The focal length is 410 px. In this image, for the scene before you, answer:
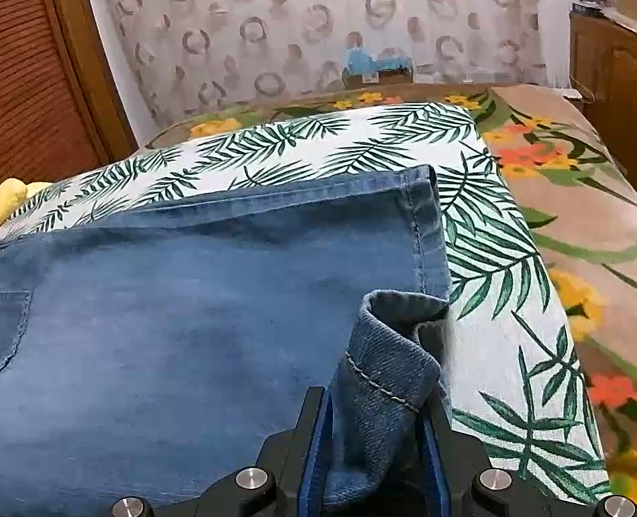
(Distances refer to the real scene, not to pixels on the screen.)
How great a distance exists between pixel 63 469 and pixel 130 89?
182.3 cm

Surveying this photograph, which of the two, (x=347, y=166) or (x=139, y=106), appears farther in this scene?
(x=139, y=106)

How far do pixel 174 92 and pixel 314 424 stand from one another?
6.163ft

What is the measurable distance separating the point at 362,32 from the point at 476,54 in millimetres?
486

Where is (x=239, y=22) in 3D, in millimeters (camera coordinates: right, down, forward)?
(-348, -957, 1481)

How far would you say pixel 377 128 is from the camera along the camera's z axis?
34.6 centimetres

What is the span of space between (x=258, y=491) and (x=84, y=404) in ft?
0.423

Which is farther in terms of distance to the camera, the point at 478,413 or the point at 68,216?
the point at 68,216

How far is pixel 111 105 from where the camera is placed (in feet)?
4.443

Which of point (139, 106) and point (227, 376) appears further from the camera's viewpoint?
point (139, 106)

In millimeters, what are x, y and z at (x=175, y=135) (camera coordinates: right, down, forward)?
(-423, -360, 1136)

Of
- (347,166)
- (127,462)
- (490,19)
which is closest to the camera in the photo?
(127,462)

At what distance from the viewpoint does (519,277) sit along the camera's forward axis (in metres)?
0.185

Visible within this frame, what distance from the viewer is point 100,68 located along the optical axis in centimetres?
129.1

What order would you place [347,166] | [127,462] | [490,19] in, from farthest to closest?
[490,19]
[347,166]
[127,462]

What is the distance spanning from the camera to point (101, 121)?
1.253m

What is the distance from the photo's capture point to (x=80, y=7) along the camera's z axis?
109.4cm

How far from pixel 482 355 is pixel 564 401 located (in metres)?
0.038

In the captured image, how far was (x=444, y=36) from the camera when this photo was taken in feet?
4.895

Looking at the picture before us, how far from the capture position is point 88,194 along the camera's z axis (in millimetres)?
401

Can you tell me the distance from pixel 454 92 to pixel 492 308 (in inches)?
41.39

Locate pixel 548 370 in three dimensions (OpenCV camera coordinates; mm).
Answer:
(89, 43, 141)

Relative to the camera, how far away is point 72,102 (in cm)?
110.6
